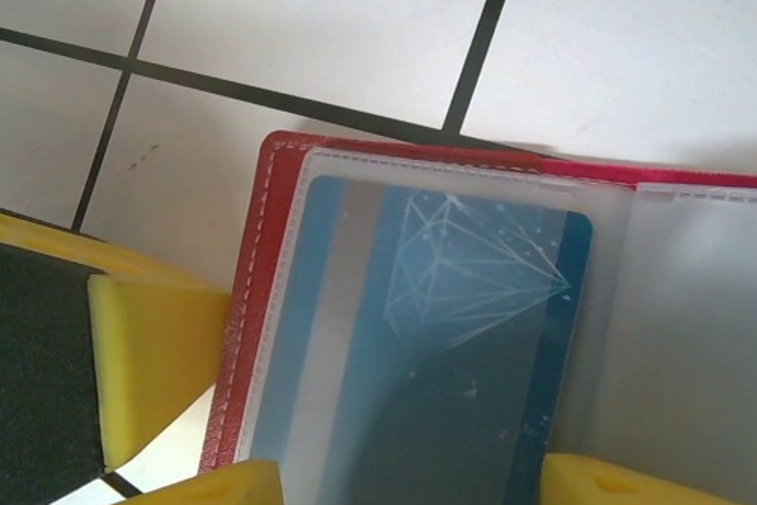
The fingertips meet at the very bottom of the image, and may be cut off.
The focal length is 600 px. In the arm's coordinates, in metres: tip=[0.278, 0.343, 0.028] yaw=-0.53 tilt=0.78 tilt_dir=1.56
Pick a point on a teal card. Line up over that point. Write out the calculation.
Teal card: at (429, 338)
Spot straight below the gripper: (429, 481)
Error right in the picture ≈ 0.002 m
Error up in the picture ≈ 0.023 m
Picture right, in the arm's axes = (cos(yaw), sin(yaw)) = (cos(-0.53), sin(-0.53)) = (0.863, -0.506)
Picture up, in the arm's axes = (-sin(yaw), cos(yaw)) = (0.506, 0.863)
Move = error right * picture right + error up * picture up = 0.002 * (0.863, -0.506) + 0.023 * (0.506, 0.863) = (0.013, 0.019) m
Goal = tip + move = (0.278, 0.343) + (0.013, 0.019) = (0.291, 0.362) m
Distance to move = sqrt(0.013^2 + 0.019^2) = 0.023 m
Lined up already (within 0.02 m)? 0.023 >= 0.02, so no
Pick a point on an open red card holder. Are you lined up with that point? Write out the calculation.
Open red card holder: at (251, 293)
Spot straight below the gripper: (429, 481)
Error right in the picture ≈ -0.038 m
Error up in the picture ≈ 0.035 m
Picture right, in the arm's axes = (cos(yaw), sin(yaw)) = (cos(-0.53), sin(-0.53)) = (0.863, -0.506)
Picture up, in the arm's axes = (-sin(yaw), cos(yaw)) = (0.506, 0.863)
Move = error right * picture right + error up * picture up = -0.038 * (0.863, -0.506) + 0.035 * (0.506, 0.863) = (-0.015, 0.049) m
Goal = tip + move = (0.278, 0.343) + (-0.015, 0.049) = (0.263, 0.392) m
Distance to move = sqrt((-0.015)^2 + 0.049^2) = 0.051 m
Lined up (within 0.02 m)? 0.051 >= 0.02, so no
